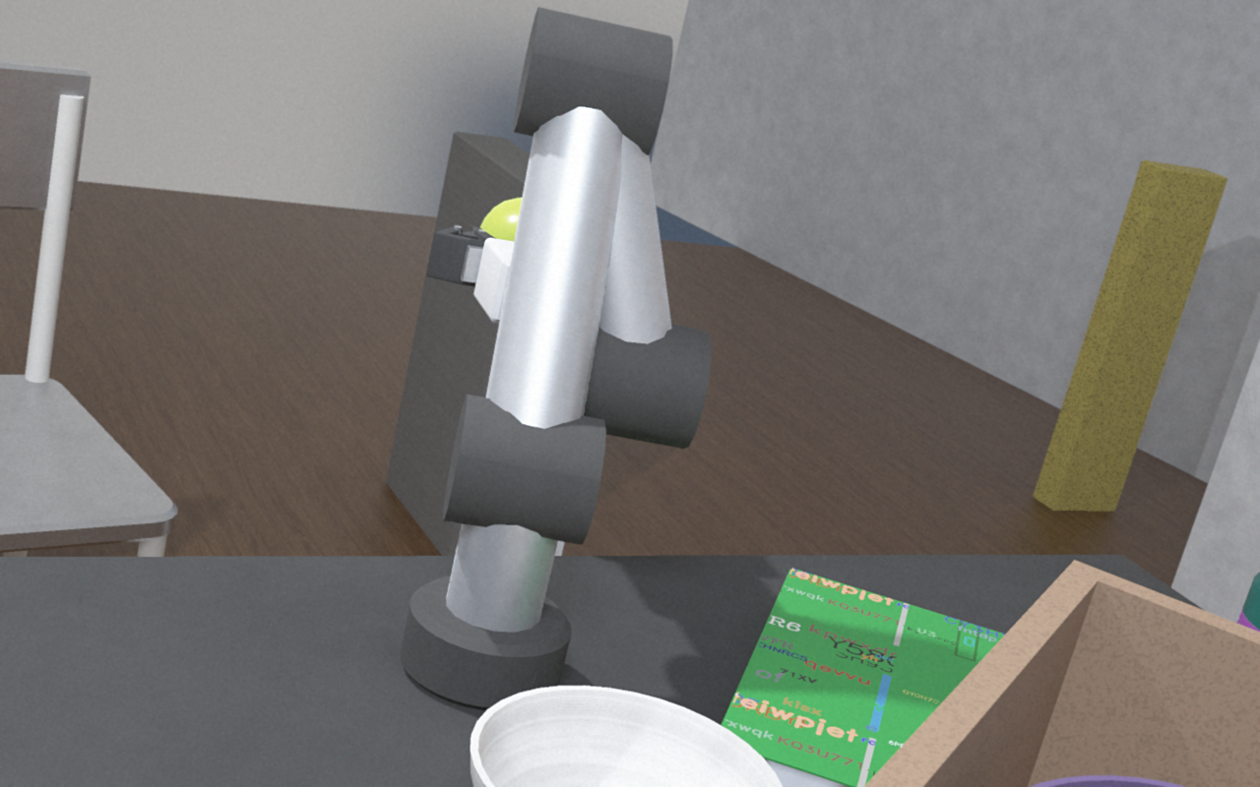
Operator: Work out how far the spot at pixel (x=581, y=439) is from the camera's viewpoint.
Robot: Approx. 78.4 cm
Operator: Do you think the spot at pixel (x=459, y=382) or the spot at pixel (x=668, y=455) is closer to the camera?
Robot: The spot at pixel (x=459, y=382)
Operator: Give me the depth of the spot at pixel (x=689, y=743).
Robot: Approx. 74.2 cm
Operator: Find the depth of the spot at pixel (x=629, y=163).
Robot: Approx. 81.5 cm
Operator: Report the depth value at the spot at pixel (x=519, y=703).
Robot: Approx. 72.2 cm
